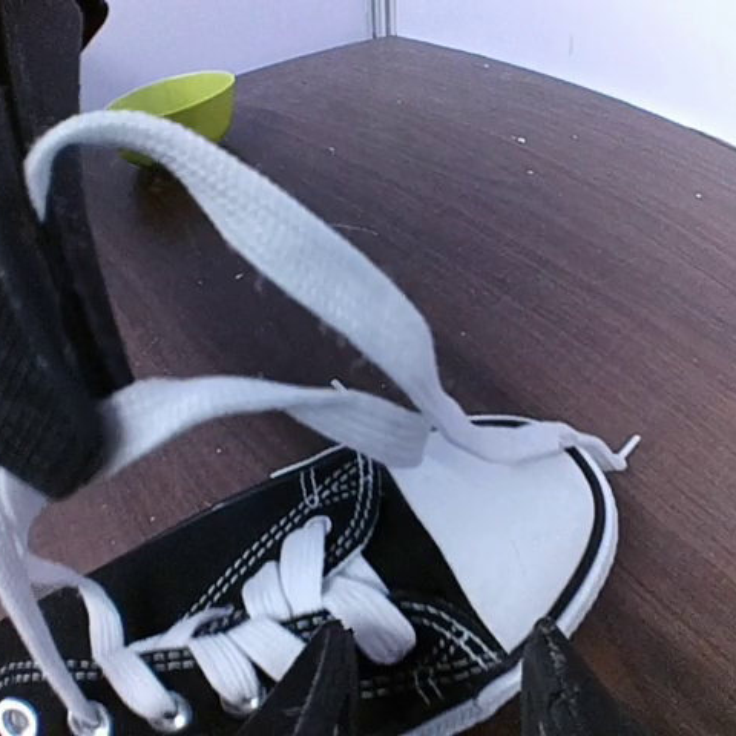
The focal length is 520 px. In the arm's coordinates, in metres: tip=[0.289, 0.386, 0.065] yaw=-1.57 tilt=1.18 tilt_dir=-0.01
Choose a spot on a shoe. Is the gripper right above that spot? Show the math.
Shoe: pixel (446, 528)
Going straight down, the gripper lands at: (437, 655)
Error right in the picture ≈ 0.003 m
Error up in the picture ≈ 0.031 m
Picture right, in the arm's axes = (cos(yaw), sin(yaw)) = (cos(-1.57), sin(-1.57)) = (0.001, -1.000)
Picture up, in the arm's axes = (-sin(yaw), cos(yaw)) = (1.000, 0.001)
Move = error right × picture right + error up × picture up = 0.003 × (0.001, -1.000) + 0.031 × (1.000, 0.001) = (0.031, -0.003) m
New position = tip + move = (0.289, 0.386) + (0.031, -0.003) = (0.320, 0.383) m
Distance to move = √(0.031² + (-0.003)²) = 0.031 m
Lined up (within 0.02 m)? 0.031 ≥ 0.02, so no
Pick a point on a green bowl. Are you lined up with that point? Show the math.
Green bowl: pixel (209, 114)
Going straight down, the gripper lands at: (437, 655)
Error right in the picture ≈ -0.157 m
Error up in the picture ≈ 0.329 m
Picture right, in the arm's axes = (cos(yaw), sin(yaw)) = (cos(-1.57), sin(-1.57)) = (0.001, -1.000)
Picture up, in the arm's axes = (-sin(yaw), cos(yaw)) = (1.000, 0.001)
Move = error right × picture right + error up × picture up = -0.157 × (0.001, -1.000) + 0.329 × (1.000, 0.001) = (0.329, 0.157) m
New position = tip + move = (0.289, 0.386) + (0.329, 0.157) = (0.618, 0.543) m
Distance to move = √(0.329² + 0.157²) = 0.365 m
Lined up (within 0.02 m)? 0.365 ≥ 0.02, so no
